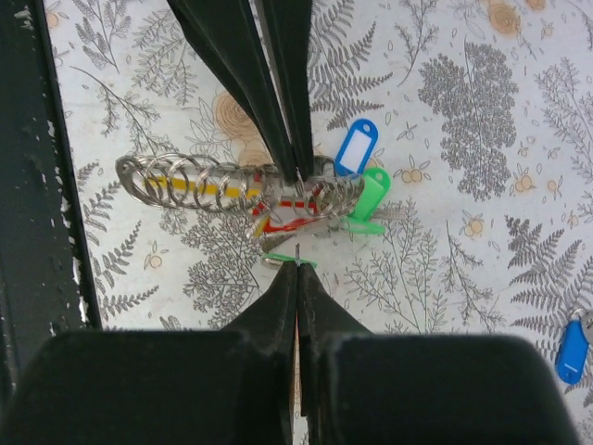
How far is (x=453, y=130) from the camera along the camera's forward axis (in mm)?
281

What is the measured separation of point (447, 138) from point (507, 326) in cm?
14.9

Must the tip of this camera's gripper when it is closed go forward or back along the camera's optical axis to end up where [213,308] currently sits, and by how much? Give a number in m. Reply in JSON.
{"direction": "forward", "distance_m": 0.084}

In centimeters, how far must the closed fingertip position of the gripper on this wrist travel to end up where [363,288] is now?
11.6

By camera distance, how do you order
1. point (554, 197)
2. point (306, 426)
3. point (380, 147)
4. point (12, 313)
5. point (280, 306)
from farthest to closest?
point (554, 197) > point (380, 147) > point (12, 313) > point (280, 306) > point (306, 426)

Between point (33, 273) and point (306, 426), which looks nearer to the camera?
point (306, 426)

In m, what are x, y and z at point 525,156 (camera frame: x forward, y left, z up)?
(0.290, -0.182, 0.057)

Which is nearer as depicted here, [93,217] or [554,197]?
[93,217]

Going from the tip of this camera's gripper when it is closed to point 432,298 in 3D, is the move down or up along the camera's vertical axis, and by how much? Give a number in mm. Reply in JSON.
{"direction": "down", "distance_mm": 33}

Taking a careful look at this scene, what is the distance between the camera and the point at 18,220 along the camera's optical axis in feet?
0.72

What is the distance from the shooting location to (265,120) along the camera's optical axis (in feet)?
0.38

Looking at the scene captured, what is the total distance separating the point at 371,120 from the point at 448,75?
8.0 centimetres

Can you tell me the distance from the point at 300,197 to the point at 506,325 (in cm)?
21.5

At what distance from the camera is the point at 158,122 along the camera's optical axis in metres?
0.24

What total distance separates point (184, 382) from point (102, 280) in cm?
22.4

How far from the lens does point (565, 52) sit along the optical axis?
1.017 feet

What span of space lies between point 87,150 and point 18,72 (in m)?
0.07

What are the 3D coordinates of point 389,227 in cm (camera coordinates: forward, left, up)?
(26.2, -6.5, -0.1)

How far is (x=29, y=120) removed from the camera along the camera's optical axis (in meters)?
0.23

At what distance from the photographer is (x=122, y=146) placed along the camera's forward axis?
9.26 inches

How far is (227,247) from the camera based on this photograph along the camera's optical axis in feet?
0.79

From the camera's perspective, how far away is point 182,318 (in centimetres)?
23.0

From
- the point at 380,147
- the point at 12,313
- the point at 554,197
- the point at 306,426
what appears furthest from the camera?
the point at 554,197

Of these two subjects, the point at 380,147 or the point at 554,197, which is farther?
the point at 554,197

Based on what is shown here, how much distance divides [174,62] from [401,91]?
6.57 inches

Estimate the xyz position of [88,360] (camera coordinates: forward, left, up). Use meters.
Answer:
(0.033, 0.019, -0.012)

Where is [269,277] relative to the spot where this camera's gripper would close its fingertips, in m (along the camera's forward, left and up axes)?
(0.093, 0.020, -0.015)
